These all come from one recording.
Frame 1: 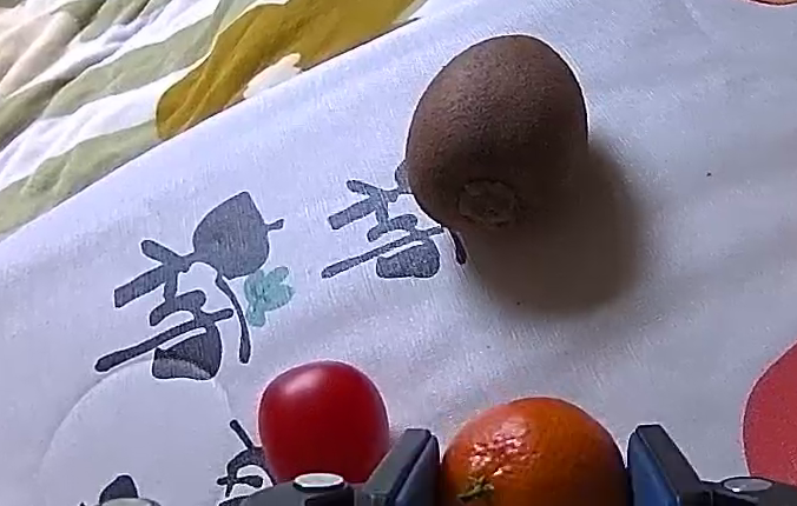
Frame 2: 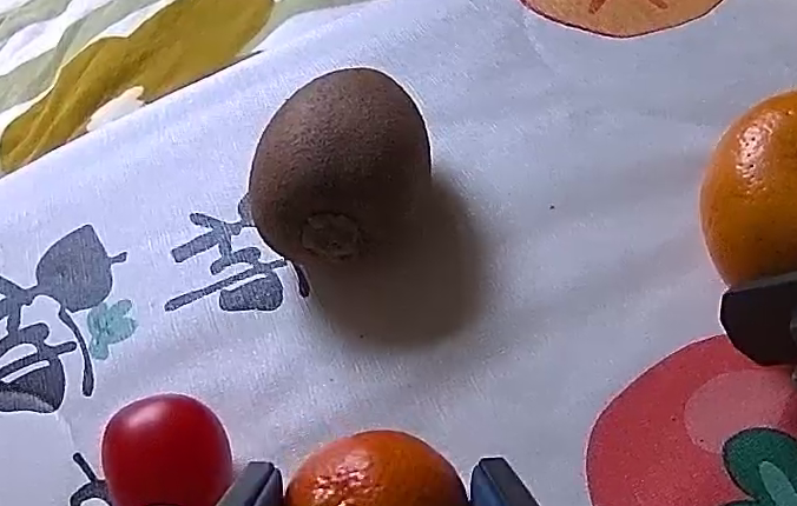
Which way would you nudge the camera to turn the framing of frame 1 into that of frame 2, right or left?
Right
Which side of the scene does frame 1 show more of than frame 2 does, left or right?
Left
